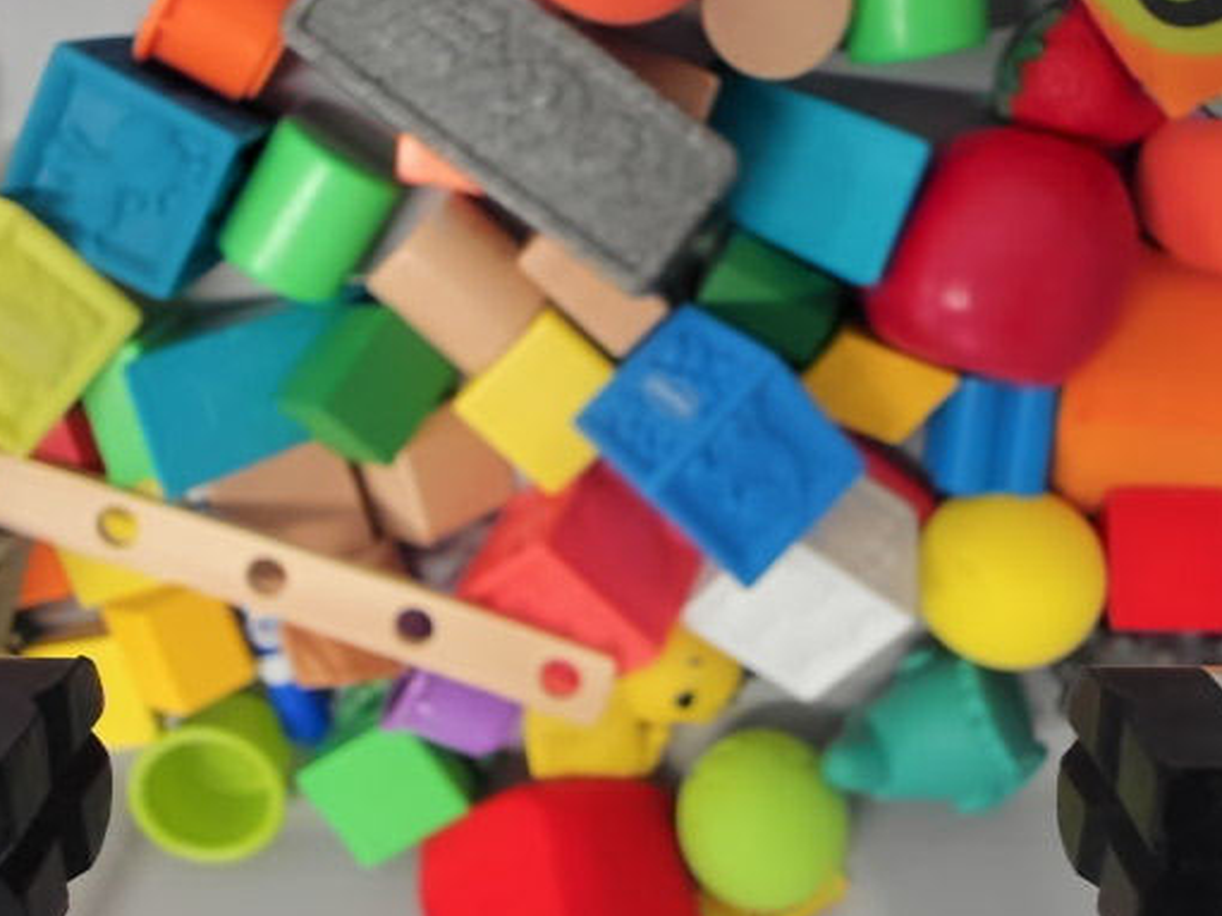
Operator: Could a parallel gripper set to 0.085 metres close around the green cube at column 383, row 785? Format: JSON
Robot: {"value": true}
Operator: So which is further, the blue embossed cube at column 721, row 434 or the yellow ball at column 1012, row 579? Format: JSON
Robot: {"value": "yellow ball"}
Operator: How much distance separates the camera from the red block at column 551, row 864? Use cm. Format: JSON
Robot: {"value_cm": 42.5}
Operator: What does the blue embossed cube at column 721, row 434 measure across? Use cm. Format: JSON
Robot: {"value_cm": 5.5}
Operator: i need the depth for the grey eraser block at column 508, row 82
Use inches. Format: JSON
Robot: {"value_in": 13.4}
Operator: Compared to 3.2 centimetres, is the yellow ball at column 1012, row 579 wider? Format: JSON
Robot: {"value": true}
